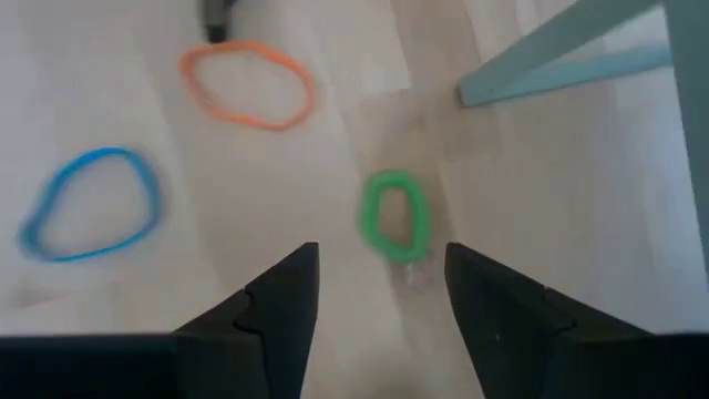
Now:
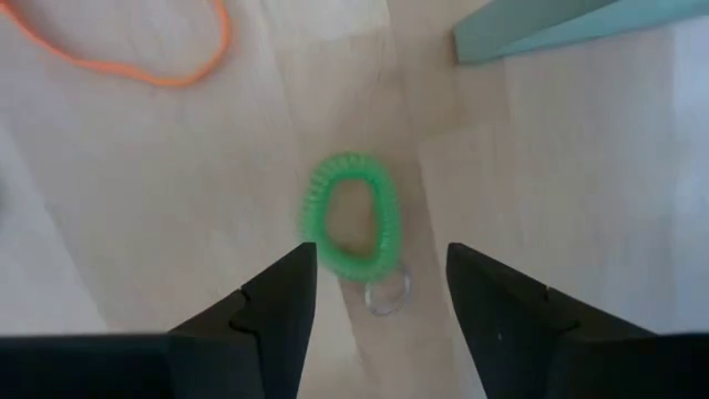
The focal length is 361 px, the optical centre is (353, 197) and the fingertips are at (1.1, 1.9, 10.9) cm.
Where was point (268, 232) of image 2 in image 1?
[335, 227]
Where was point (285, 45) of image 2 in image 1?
[345, 101]
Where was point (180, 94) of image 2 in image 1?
[279, 135]
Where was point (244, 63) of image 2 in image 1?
[320, 115]
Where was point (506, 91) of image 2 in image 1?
[499, 126]
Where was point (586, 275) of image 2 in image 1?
[576, 265]
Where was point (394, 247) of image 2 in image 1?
[425, 240]
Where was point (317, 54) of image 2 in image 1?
[366, 106]
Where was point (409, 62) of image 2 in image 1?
[427, 109]
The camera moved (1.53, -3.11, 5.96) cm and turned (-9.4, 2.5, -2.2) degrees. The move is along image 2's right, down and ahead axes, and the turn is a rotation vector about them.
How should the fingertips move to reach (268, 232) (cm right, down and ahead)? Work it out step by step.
Same point in image 1: (335, 227)
Lens distortion: small
Without the rotation = (335, 227) rotated by (9.4, -2.5, 2.2) degrees = (319, 167)
Parallax in y = 167 - 232 = -65 px
Pixels from centre = 167 - 197 = -30 px
Depth = (focal length * move down - pixels from centre * move ahead) / parallax = (361 * (-3.11) - (-30) * 5.96) / (-65) = (-1122.71 - (-178.8)) / (-65) = -943.91 / (-65) = 14.5 cm
Right of the camera = (x - centre x) * depth / focal length = (268 - 353) * 14.5 / 361 = -3.4 cm
Down from the camera = (y - centre y) * depth / focal length = (232 - 197) * 14.5 / 361 = 1.4 cm
Offset = (right, down, depth) - fingertips = (-3.4, 1.4, 14.5) - (1.1, 1.9, 10.9) = (-4.5, -0.5, 3.6) cm
Would the fingertips close on that exact spot? no
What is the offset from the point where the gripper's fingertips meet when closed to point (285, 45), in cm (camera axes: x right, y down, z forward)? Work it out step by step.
Same point in image 1: (345, 101)
Lens distortion: small
Without the rotation = (345, 101) rotated by (9.4, -2.5, 2.2) degrees = (333, 33)
Parallax in x = 333 - 285 = 48 px
Pixels from centre = 333 - 353 = -20 px
Depth = (focal length * move right - pixels from centre * move ahead) / parallax = (361 * 1.53 - (-20) * 5.96) / 48 = (552.33 - (-119.2)) / 48 = 671.53 / 48 = 14.0 cm
Right of the camera = (x - centre x) * depth / focal length = (285 - 353) * 14.0 / 361 = -2.6 cm
Down from the camera = (y - centre y) * depth / focal length = (45 - 197) * 14.0 / 361 = -5.9 cm
Offset = (right, down, depth) - fingertips = (-2.6, -5.9, 14.0) - (1.1, 1.9, 10.9) = (-3.7, -7.8, 3.1) cm
Would the fingertips close on that exact spot? no
